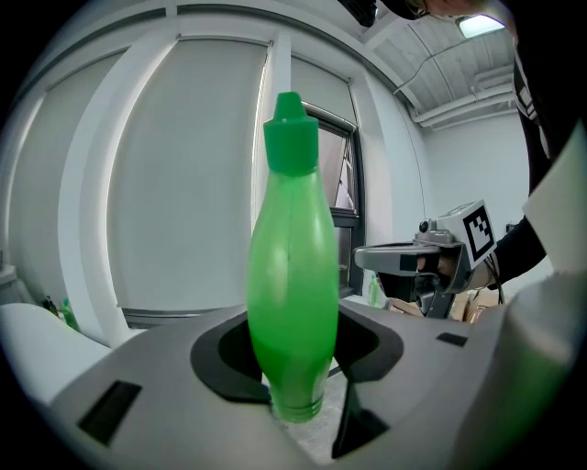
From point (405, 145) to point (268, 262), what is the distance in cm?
161.9

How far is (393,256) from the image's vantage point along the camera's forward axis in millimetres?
131

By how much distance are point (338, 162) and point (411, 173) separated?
0.685 m

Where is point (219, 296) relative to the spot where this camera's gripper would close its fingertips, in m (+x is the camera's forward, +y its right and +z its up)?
(0.452, -0.350, -0.238)

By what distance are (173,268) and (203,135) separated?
61.9 centimetres

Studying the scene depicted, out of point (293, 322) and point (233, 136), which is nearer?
point (293, 322)

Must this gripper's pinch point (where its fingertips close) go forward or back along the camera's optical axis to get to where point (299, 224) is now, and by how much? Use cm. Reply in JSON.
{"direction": "back", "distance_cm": 4.4}

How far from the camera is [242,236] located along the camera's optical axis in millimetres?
604

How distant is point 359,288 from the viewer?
102.4 centimetres

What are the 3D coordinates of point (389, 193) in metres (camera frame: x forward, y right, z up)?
(0.805, 0.643, 0.268)

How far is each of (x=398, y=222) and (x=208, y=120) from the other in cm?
128.8

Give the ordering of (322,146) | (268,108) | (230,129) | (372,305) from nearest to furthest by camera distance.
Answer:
(268,108) < (230,129) < (372,305) < (322,146)

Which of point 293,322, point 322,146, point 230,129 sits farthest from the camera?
point 322,146

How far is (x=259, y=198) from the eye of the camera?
0.574m

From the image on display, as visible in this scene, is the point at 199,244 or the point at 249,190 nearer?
the point at 199,244

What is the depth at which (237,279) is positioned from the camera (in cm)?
59.5

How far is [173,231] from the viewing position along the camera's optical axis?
1.568 feet

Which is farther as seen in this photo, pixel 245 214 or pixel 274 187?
pixel 245 214

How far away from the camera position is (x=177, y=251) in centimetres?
48.6

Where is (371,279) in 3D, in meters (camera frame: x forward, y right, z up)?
(0.882, 0.556, -0.332)

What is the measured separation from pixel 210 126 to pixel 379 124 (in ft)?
3.657

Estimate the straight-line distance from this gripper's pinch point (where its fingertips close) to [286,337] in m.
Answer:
0.048

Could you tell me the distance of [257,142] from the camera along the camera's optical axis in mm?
588

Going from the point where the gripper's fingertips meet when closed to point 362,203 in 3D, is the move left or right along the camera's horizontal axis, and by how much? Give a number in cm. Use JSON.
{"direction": "right", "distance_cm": 52.5}

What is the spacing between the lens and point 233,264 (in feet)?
1.933

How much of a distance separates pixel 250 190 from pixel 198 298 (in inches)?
21.91

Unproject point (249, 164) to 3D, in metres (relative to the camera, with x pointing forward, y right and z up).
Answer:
(0.602, -0.208, 0.325)
